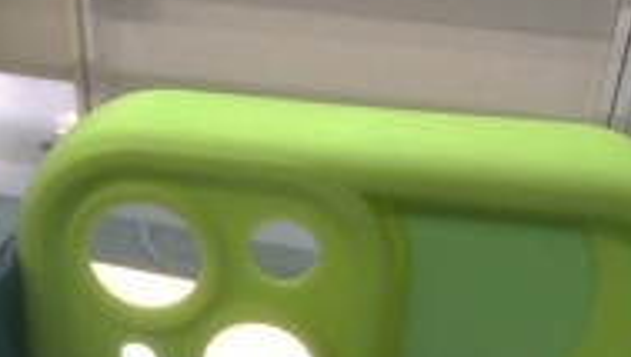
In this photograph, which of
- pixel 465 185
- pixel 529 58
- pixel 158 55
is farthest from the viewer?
pixel 158 55

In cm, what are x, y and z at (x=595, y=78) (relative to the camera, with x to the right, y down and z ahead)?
(56.1, -20.1, 149.2)

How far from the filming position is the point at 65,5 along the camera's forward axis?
65.27 inches

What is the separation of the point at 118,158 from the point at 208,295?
0.62 inches

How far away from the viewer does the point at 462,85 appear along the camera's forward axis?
156.0 centimetres

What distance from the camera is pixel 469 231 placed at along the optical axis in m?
0.068

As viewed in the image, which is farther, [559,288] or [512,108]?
[512,108]

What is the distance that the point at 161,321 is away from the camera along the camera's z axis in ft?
0.235

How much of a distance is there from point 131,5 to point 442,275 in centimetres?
166.7

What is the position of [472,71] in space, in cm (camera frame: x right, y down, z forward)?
(32.6, -22.3, 154.2)

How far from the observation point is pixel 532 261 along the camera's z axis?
0.069m

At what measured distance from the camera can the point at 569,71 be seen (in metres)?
1.500

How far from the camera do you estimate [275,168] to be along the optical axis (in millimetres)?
66

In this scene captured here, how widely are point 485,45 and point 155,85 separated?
2.490ft

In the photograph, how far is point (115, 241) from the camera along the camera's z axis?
1.704 meters

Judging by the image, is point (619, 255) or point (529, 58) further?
point (529, 58)
